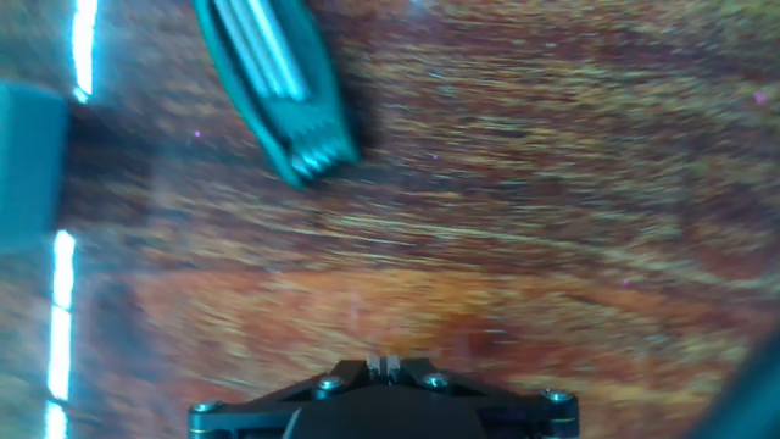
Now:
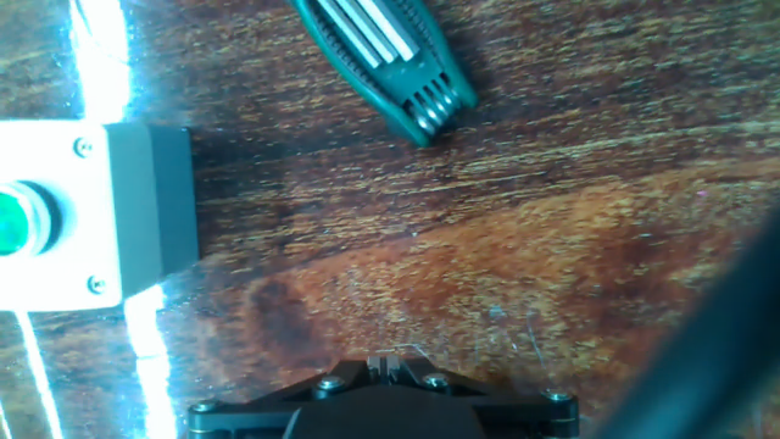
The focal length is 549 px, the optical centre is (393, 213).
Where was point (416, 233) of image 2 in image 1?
[276, 271]
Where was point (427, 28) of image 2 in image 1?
[320, 75]
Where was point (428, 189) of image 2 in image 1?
[297, 230]
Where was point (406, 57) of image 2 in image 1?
[296, 97]
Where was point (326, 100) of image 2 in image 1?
[216, 114]
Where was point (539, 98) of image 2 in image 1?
[421, 172]
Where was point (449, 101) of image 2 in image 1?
[330, 150]
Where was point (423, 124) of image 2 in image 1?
[299, 166]
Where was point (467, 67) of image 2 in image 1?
[357, 123]
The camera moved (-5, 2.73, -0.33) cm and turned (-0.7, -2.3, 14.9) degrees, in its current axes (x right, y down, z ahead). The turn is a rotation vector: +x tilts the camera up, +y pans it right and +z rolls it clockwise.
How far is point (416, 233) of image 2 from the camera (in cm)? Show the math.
Same point in image 1: (276, 271)
Lens distortion: small
Without the rotation = (276, 271) rotated by (0.7, 2.3, -14.9) degrees = (317, 289)
Disparity in x = 317 - 416 = -99 px
Pixels from centre = 317 - 393 = -76 px
Depth = (focal length * move right - pixels from centre * move ahead) / disparity = (549 * (-5) - (-76) * (-0.33)) / (-99) = (-2745 - 25.08) / (-99) = -2770.08 / (-99) = 28.0 cm
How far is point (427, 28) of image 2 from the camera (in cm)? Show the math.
Same point in image 1: (320, 75)
Lens distortion: small
Without the rotation = (320, 75) rotated by (0.7, 2.3, -14.9) degrees = (308, 89)
Disparity in x = 308 - 427 = -119 px
Pixels from centre = 308 - 393 = -85 px
Depth = (focal length * move right - pixels from centre * move ahead) / disparity = (549 * (-5) - (-85) * (-0.33)) / (-119) = (-2745 - 28.05) / (-119) = -2773.05 / (-119) = 23.3 cm
